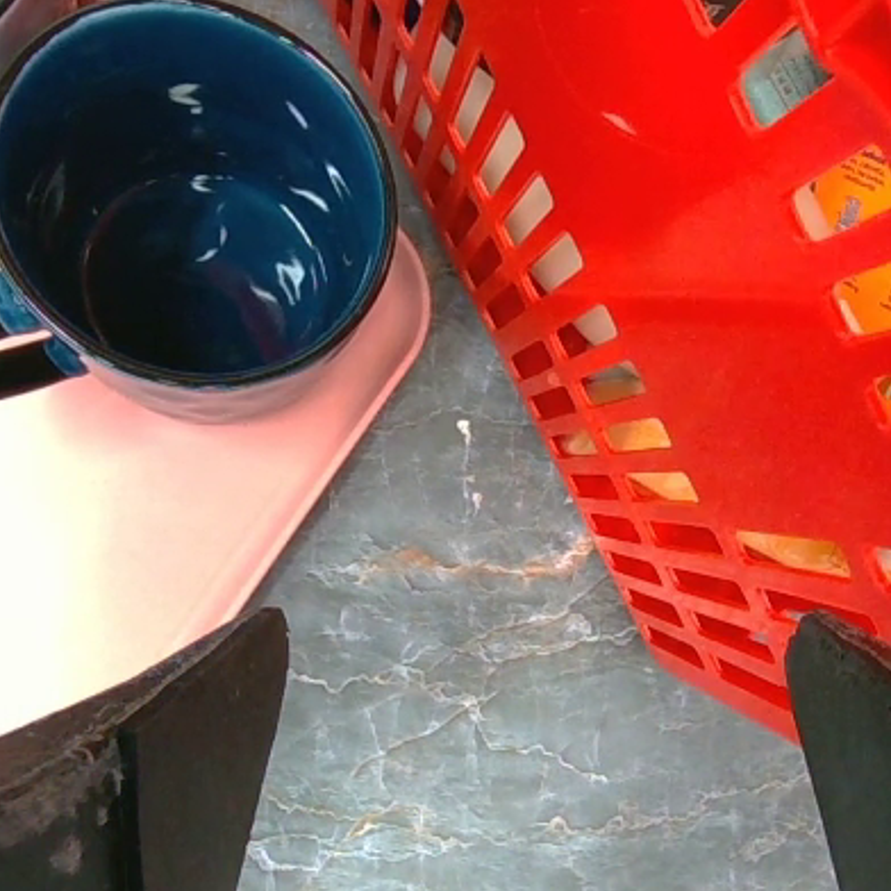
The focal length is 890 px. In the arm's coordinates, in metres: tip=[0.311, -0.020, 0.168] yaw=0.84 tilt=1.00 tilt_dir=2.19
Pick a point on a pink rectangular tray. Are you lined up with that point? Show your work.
Pink rectangular tray: pixel (32, 546)
Spot straight below the gripper: (379, 615)
Offset right in the image ≈ -0.102 m
Offset up in the image ≈ 0.021 m
Image right, in the arm's axes = (cos(yaw), sin(yaw)) = (cos(0.84), sin(0.84)) = (0.667, 0.745)
Image up, in the arm's axes = (-sin(yaw), cos(yaw)) = (-0.745, 0.667)
Move = offset right · image right + offset up · image up = -0.102 · (0.667, 0.745) + 0.021 · (-0.745, 0.667) = (-0.084, -0.062) m
New position = tip + move = (0.311, -0.020) + (-0.084, -0.062) = (0.227, -0.082) m
Length of the move = √((-0.084)² + (-0.062)²) = 0.104 m
Lined up (within 0.02 m)? 0.104 ≥ 0.02, so no
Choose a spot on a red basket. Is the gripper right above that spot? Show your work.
Red basket: pixel (608, 182)
Spot straight below the gripper: (379, 615)
Offset right in the image ≈ 0.021 m
Offset up in the image ≈ 0.087 m
Image right, in the arm's axes = (cos(yaw), sin(yaw)) = (cos(0.84), sin(0.84)) = (0.667, 0.745)
Image up, in the arm's axes = (-sin(yaw), cos(yaw)) = (-0.745, 0.667)
Move = offset right · image right + offset up · image up = 0.021 · (0.667, 0.745) + 0.087 · (-0.745, 0.667) = (-0.051, 0.074) m
New position = tip + move = (0.311, -0.020) + (-0.051, 0.074) = (0.260, 0.054) m
Length of the move = √((-0.051)² + 0.074²) = 0.090 m
Lined up (within 0.02 m)? 0.090 ≥ 0.02, so no
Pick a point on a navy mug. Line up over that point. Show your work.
Navy mug: pixel (182, 180)
Spot straight below the gripper: (379, 615)
Offset right in the image ≈ -0.063 m
Offset up in the image ≈ 0.130 m
Image right, in the arm's axes = (cos(yaw), sin(yaw)) = (cos(0.84), sin(0.84)) = (0.667, 0.745)
Image up, in the arm's axes = (-sin(yaw), cos(yaw)) = (-0.745, 0.667)
Move = offset right · image right + offset up · image up = -0.063 · (0.667, 0.745) + 0.130 · (-0.745, 0.667) = (-0.139, 0.040) m
New position = tip + move = (0.311, -0.020) + (-0.139, 0.040) = (0.172, 0.020) m
Length of the move = √((-0.139)² + 0.040²) = 0.145 m
Lined up to begin with (within 0.02 m)? 0.145 ≥ 0.02, so no
